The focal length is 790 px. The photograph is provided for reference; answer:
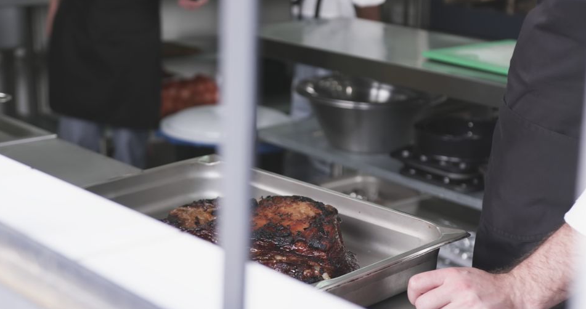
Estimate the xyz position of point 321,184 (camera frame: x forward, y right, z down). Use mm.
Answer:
(2109, 78, 82)

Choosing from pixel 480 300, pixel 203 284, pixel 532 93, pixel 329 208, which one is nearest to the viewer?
pixel 203 284

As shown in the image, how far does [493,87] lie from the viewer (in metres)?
2.24

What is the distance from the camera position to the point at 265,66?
4.67m

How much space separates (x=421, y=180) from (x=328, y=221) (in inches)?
50.6

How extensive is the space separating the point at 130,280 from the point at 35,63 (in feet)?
11.8

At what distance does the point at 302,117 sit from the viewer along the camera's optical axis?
320cm

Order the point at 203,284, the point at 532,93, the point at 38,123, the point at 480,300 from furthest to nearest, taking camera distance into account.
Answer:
the point at 38,123 → the point at 532,93 → the point at 480,300 → the point at 203,284

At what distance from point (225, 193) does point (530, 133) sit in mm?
959

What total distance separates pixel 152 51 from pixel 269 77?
161cm

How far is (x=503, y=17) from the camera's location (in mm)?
5654

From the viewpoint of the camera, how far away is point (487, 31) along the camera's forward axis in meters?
5.78

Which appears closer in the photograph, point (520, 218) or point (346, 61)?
point (520, 218)

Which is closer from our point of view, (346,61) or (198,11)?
(346,61)

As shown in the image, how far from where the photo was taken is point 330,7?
11.9 ft

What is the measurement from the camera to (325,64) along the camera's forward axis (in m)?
2.73

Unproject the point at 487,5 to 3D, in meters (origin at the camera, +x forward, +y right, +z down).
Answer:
(5.76, 1.43, -1.09)

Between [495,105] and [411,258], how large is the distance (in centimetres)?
131

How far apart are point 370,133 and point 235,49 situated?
2.02 m

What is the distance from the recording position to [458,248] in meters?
2.26

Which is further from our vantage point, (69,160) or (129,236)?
(69,160)

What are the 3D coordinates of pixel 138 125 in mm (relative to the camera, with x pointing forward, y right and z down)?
(3187, -625, -118)

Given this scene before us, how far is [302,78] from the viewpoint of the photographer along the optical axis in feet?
11.4
